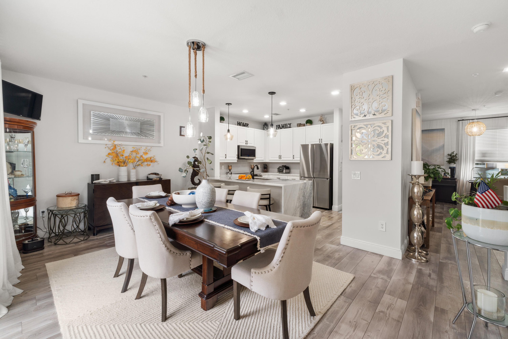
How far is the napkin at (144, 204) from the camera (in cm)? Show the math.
Opposite edges: (134, 204), (157, 202)
Physical span ≈ 28.3 cm
Apparent span = √((157 - 134)² + (204 - 202)²) = 23 px
Focal length ≈ 210 px
Distance from the camera = focal length · physical span / apparent span = 210 · 28.3 / 23 = 258.4 cm
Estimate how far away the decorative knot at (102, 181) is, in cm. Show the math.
Opposite edges: (92, 182), (115, 180)
Physical span ≈ 44.3 cm
Apparent span = √((115 - 92)² + (182 - 180)²) = 23 px
Distance from the camera = focal length · physical span / apparent span = 210 · 44.3 / 23 = 404.5 cm
